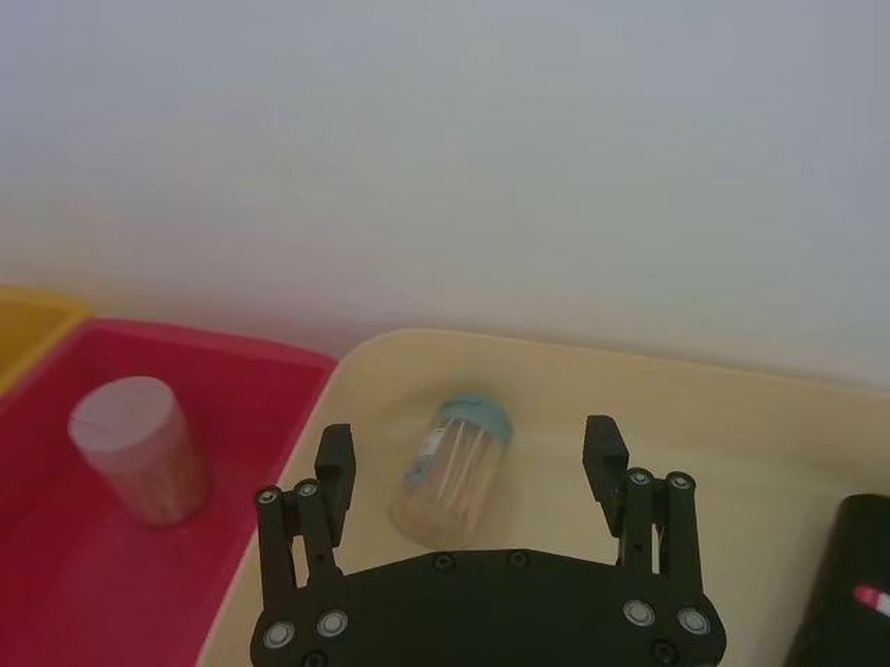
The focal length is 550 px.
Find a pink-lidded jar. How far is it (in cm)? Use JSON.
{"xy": [128, 427], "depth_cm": 27.3}
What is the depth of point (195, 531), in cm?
31.8
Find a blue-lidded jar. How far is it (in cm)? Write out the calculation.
Position in the image: (437, 507)
Edge pixels: (421, 544), (484, 397)
Apparent size = √((484 − 421)² + (544 − 397)²) = 160 px
True size ≈ 9.7 cm
Depth = focal length × true size / apparent size = 550 × 9.7 / 160 = 33.3 cm
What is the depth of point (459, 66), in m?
0.24
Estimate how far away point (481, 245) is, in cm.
30.9
